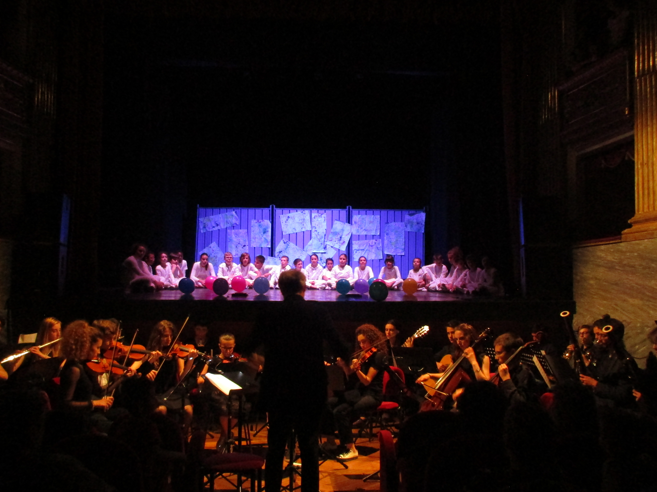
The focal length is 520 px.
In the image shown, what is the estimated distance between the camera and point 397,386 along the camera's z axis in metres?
5.26

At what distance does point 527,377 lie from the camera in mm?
4775

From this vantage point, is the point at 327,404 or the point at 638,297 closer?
the point at 327,404

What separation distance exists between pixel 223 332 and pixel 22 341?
260 cm

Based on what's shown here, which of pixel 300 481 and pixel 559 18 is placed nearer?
pixel 300 481

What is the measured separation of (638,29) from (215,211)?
31.2 feet

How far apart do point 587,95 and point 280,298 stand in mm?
5809

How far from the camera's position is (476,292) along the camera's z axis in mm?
9850

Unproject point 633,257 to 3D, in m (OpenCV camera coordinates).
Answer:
(4.02, 0.16, 6.94)

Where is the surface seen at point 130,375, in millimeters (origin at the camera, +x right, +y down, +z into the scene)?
(-1902, 1242, 4934)

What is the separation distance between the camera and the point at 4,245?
7.50 metres

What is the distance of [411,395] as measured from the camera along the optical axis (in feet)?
16.5

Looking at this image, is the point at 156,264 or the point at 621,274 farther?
the point at 156,264

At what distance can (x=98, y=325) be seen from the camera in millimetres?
5571

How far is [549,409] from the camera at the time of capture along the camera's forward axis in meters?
2.94

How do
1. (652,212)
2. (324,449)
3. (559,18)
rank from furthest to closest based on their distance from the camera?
1. (559,18)
2. (652,212)
3. (324,449)

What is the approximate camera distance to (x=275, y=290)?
464 inches

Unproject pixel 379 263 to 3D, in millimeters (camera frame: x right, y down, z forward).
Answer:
(1297, 445, 13212)

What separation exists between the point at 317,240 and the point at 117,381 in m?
8.66

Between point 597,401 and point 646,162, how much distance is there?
3881 mm

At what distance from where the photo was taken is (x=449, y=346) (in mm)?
5778

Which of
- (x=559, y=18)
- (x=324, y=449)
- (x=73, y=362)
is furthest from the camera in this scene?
(x=559, y=18)

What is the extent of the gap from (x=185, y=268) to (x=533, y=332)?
828 centimetres
